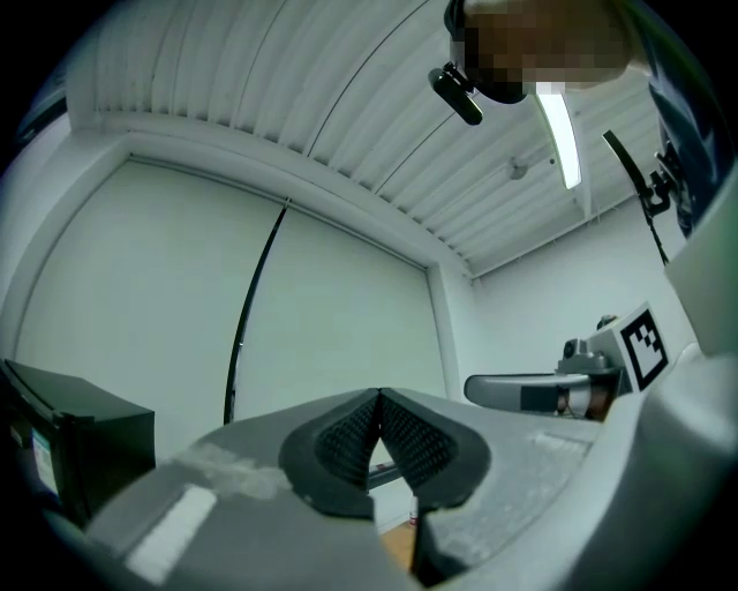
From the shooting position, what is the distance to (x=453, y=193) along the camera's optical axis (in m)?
1.573

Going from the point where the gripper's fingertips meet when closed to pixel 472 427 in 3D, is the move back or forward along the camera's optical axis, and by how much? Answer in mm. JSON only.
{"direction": "back", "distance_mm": 50}

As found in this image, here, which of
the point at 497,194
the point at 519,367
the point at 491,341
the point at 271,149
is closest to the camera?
the point at 271,149

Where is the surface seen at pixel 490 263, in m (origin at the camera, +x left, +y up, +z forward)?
(-1.780, 0.529, 2.304)

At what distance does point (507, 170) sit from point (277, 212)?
183.4cm

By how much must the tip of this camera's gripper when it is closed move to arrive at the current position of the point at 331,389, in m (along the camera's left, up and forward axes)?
(0.267, -0.520, 0.896)

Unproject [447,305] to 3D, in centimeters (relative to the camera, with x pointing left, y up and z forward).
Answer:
(-81.9, -7.2, 179.9)

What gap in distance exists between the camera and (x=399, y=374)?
52.40 inches

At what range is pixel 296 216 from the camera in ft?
4.394

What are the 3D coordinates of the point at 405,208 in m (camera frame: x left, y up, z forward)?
(-0.357, 0.990, 1.757)

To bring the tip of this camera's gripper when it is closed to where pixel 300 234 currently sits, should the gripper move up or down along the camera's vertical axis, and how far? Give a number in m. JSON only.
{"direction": "up", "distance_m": 0.569}

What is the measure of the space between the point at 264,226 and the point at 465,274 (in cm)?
258.3

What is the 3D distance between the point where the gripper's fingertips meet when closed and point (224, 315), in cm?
106.7

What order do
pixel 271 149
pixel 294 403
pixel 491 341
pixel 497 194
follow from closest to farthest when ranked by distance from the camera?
pixel 294 403, pixel 271 149, pixel 497 194, pixel 491 341

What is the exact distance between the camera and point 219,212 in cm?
92.2

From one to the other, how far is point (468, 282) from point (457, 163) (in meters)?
1.733

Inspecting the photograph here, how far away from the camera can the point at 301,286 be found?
115.0 centimetres

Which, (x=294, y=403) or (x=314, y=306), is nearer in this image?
(x=294, y=403)

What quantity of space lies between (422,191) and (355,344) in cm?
160.4

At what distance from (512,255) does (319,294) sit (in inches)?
102.43

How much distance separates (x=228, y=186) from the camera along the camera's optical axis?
101.8cm

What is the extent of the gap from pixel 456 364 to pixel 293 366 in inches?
55.65

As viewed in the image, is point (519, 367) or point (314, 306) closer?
point (314, 306)

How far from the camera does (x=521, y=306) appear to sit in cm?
195.9

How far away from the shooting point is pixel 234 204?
1.011 m

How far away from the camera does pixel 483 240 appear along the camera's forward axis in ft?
6.976

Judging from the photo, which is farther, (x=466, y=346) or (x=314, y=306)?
(x=466, y=346)
